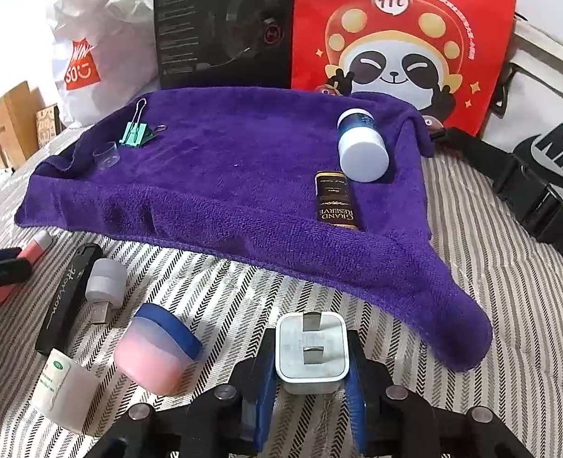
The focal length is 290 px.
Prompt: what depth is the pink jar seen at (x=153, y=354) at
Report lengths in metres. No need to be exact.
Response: 0.10 metres.

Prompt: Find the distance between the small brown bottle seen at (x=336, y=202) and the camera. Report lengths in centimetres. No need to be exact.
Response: 17 centimetres.

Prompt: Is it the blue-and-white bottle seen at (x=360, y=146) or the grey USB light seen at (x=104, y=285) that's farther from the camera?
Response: The blue-and-white bottle.

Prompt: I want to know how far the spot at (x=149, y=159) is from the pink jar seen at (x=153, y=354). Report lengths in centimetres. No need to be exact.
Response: 20 centimetres.

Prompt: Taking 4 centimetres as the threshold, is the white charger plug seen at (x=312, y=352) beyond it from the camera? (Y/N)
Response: Y.

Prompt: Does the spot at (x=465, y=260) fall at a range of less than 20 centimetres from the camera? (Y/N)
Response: Y.

